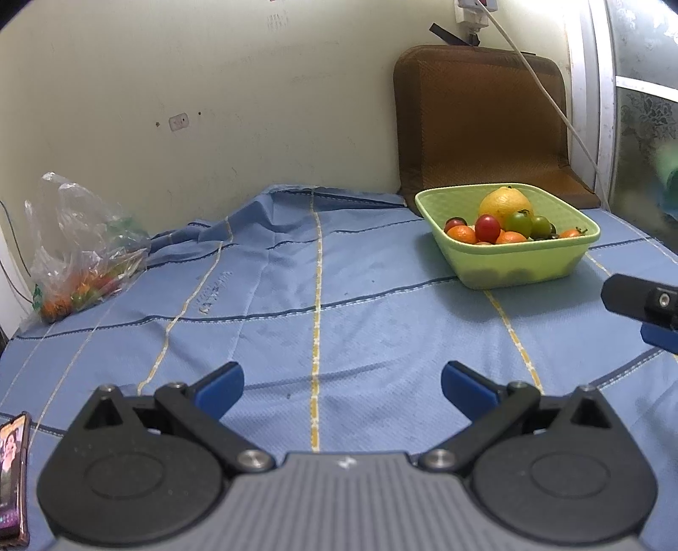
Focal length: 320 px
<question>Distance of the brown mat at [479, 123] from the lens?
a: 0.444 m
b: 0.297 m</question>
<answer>a</answer>
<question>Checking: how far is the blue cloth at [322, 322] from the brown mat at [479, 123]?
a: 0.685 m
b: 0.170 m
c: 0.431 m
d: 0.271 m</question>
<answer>c</answer>
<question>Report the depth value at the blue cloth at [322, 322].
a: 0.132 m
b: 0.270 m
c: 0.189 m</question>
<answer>b</answer>
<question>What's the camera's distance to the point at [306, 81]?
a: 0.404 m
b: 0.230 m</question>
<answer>a</answer>
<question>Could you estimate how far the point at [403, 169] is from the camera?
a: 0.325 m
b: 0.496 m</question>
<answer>b</answer>
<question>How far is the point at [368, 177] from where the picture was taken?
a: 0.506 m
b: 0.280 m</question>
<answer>a</answer>
